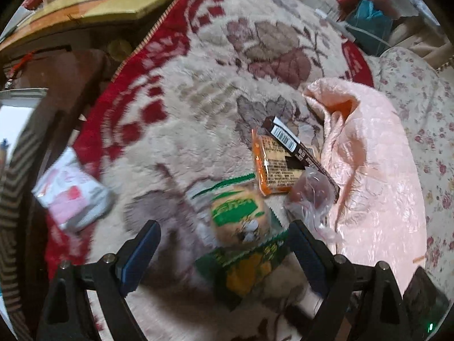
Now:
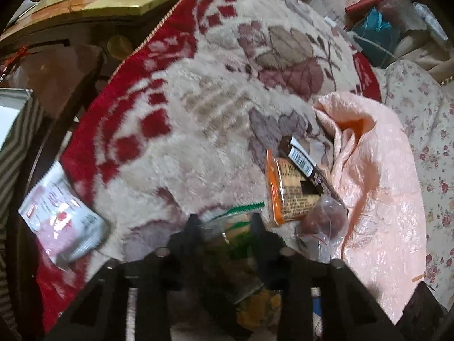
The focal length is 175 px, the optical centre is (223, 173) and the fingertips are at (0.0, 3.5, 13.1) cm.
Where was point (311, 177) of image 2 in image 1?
[295, 153]
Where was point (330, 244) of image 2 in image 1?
[316, 213]
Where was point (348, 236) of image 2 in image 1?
[340, 212]
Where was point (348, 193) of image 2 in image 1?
[338, 171]
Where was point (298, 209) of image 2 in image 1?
[283, 180]
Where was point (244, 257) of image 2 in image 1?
[230, 222]
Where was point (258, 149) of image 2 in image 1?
[246, 130]
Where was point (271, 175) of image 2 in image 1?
[256, 150]
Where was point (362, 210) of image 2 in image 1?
[352, 186]
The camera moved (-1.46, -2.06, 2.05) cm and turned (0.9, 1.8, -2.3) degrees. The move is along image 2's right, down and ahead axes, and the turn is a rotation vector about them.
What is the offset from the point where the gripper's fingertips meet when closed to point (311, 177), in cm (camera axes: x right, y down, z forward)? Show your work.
Same point in image 1: (295, 153)
Lens distortion: too large to triangulate
Depth by eye ≈ 16.0 cm
Right of the camera ≈ 8.8 cm
Down from the camera ≈ 0.4 cm
From the fingertips = (right, down, depth) - fingertips = (8.8, 0.4, 16.0) - (0.0, 3.5, 13.1) = (8.8, -3.1, 2.9) cm
Between the fingers? no
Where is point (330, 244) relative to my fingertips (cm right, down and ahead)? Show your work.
Same point in image 1: (316, 213)
Lens distortion: too large to triangulate
Depth by eye ≈ 11.5 cm
Right of the camera ≈ 8.7 cm
Down from the camera ≈ 5.8 cm
From the fingertips = (right, down, depth) - fingertips = (8.7, 5.8, 11.5) - (0.0, 3.5, 13.1) = (8.7, 2.3, -1.6) cm
Between the fingers? no
